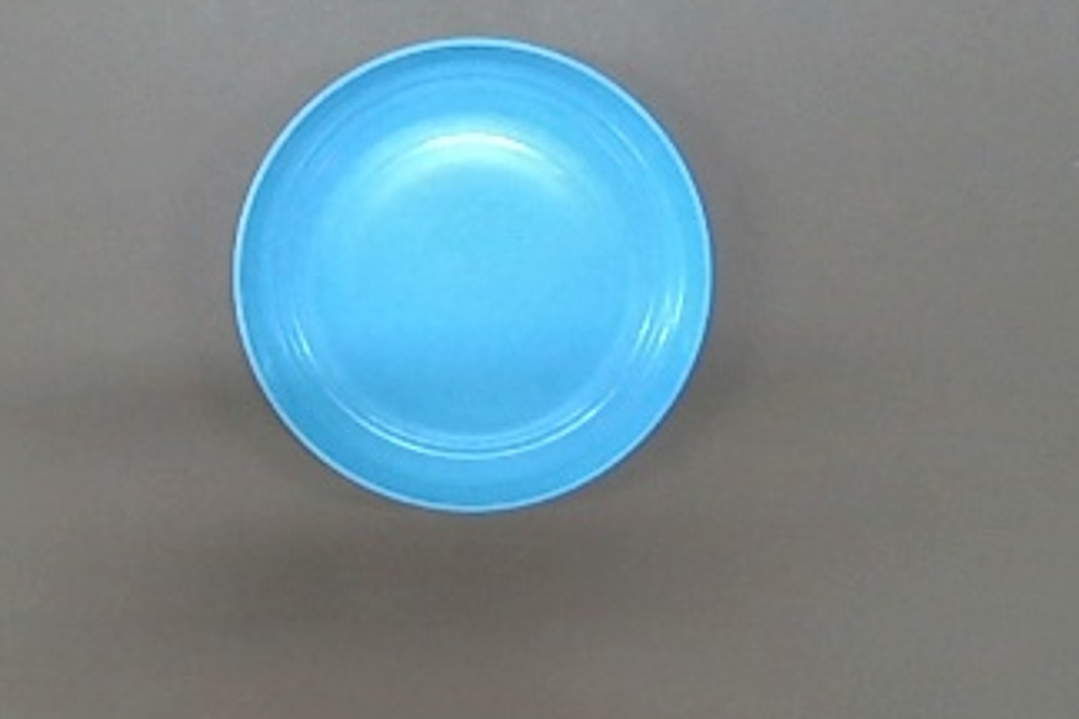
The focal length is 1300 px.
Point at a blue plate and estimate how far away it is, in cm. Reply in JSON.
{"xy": [474, 277], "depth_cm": 55.0}
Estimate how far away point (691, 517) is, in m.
0.574
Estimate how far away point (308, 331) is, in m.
0.550
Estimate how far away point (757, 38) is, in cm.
53.7
